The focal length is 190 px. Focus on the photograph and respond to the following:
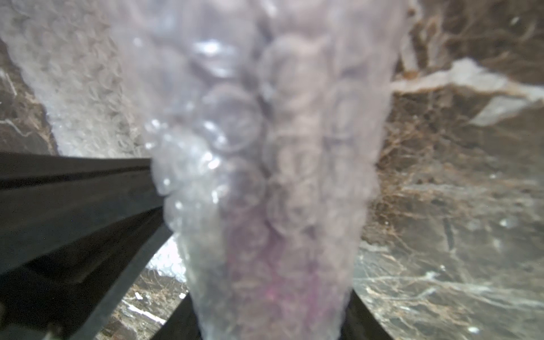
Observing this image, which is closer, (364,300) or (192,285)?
(192,285)

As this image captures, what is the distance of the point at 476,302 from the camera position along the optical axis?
93 millimetres

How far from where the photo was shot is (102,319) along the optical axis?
0.236 ft

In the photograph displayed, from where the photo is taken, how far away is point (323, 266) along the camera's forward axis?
7.4cm

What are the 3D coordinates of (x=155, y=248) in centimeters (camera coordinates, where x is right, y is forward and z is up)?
(-5.1, 8.3, -3.3)

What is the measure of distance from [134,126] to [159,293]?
0.486ft

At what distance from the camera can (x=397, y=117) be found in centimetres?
7.3

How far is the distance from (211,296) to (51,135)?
0.16m

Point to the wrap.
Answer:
(280, 148)

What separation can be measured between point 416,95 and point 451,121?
15 millimetres

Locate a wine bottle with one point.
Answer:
(271,280)

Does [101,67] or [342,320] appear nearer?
[342,320]

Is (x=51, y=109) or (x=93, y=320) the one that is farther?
(x=51, y=109)

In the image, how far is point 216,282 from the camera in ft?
0.22

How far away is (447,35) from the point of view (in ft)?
0.20

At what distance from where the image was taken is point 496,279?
3.37 inches

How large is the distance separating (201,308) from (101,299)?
3.7 cm

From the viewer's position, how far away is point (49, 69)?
0.11 meters

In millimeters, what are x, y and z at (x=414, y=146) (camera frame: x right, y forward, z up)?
(56, 74, 8)
